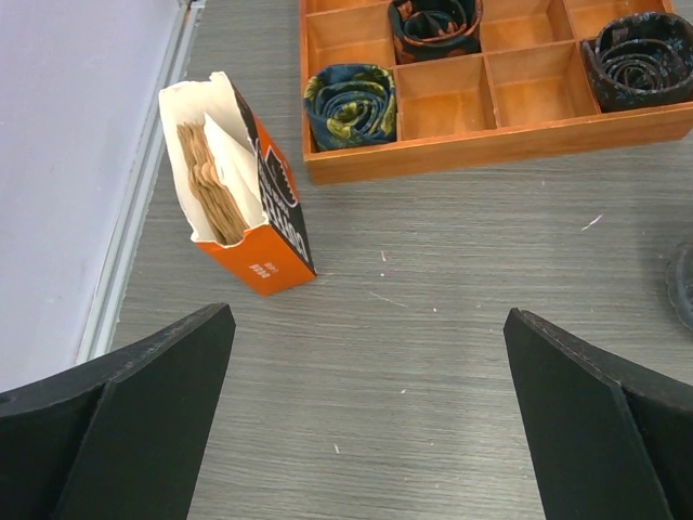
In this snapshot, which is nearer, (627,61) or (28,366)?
(627,61)

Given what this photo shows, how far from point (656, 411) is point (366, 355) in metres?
0.332

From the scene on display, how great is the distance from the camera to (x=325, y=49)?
0.508 meters

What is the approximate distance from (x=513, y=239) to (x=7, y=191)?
0.434 meters

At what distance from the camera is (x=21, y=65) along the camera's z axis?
1.358 feet

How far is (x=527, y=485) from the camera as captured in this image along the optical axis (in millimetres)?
338

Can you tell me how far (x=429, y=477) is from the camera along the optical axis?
352mm

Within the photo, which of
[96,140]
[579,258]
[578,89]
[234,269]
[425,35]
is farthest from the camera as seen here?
[96,140]

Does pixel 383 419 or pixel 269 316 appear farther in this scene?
pixel 269 316

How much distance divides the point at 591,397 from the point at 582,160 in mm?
390

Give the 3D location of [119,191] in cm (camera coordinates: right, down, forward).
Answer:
(-25.2, -7.7, 53.6)

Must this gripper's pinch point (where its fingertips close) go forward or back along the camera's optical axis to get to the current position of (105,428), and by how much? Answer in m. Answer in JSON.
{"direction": "back", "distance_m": 0.067}

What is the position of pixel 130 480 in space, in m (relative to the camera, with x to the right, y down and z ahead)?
(-0.041, 0.042, 0.091)

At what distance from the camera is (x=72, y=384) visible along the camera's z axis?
0.087 metres

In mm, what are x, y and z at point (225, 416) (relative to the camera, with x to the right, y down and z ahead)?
(-101, 131, 397)

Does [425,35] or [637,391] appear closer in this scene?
[637,391]

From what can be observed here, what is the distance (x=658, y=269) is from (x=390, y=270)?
22.6 centimetres

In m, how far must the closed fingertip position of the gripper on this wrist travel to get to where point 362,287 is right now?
0.266

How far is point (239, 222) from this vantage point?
0.341 meters

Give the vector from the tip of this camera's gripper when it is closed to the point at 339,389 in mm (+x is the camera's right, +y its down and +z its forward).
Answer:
(-12, 88, 238)

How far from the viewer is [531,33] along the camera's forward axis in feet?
1.551

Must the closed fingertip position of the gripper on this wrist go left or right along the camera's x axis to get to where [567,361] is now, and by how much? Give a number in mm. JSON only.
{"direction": "right", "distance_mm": 42}

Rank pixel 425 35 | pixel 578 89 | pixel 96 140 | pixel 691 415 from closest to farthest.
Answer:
pixel 691 415
pixel 578 89
pixel 425 35
pixel 96 140

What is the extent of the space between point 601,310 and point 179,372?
1.180 feet

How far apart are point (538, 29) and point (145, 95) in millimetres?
450

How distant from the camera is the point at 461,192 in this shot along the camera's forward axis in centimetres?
42.9

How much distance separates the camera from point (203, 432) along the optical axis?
5.03 inches
